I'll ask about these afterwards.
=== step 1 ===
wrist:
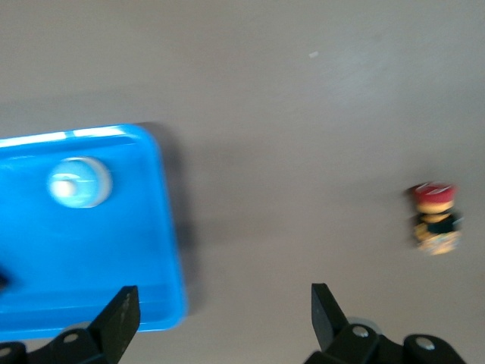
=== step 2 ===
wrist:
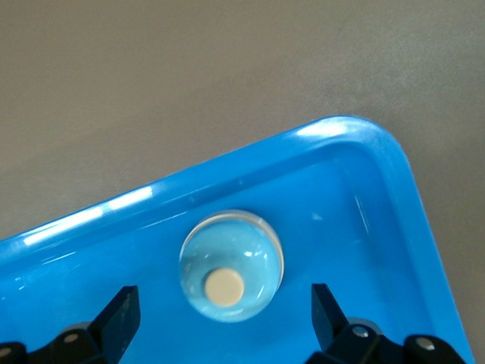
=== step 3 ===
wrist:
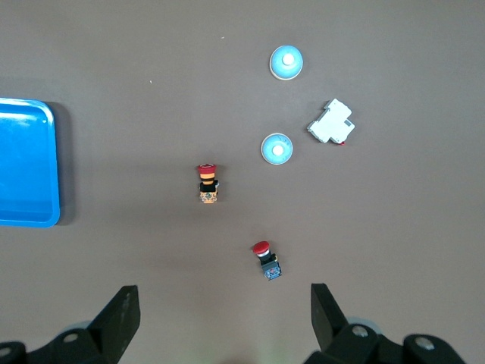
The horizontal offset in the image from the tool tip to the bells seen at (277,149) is 8.0 cm right.
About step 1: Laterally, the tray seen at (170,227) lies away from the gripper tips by 7.4 cm left.
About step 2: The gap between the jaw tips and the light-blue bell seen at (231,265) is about 2.1 cm.
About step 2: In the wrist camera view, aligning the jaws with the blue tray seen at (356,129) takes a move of 6.8 cm right and 8.8 cm up.
